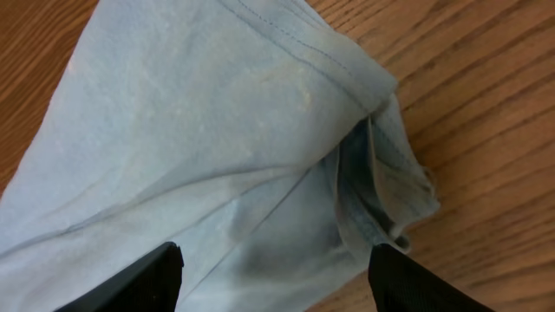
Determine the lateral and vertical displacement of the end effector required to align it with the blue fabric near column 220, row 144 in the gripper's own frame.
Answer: 0.030 m left, then 0.013 m up
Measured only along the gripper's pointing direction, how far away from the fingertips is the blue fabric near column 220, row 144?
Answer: 0.069 m
